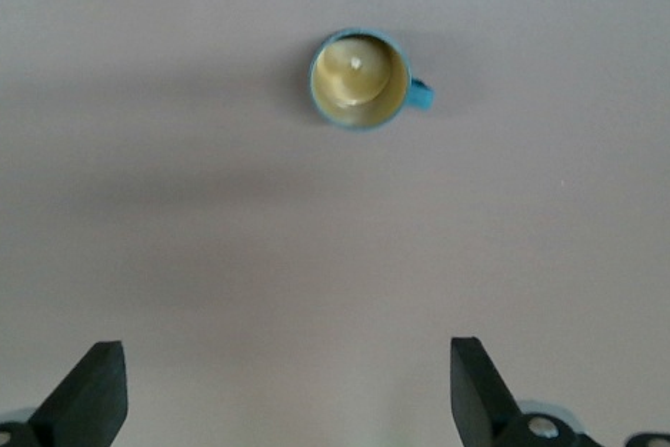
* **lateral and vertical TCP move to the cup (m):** right 0.049 and up 0.081
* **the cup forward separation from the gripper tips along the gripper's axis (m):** 0.380
